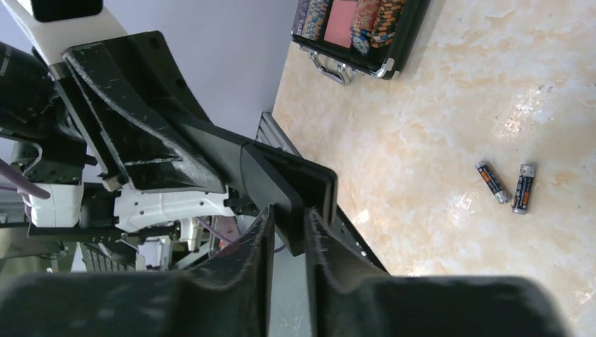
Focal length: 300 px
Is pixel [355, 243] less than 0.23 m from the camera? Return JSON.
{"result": false}
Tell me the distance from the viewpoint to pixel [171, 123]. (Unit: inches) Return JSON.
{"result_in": 7.7}
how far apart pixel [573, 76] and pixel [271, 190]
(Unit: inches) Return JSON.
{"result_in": 10.0}
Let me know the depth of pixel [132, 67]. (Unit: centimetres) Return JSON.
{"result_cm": 20.8}
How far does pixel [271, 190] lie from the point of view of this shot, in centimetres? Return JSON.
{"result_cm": 15.5}
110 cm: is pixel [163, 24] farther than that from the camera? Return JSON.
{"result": false}
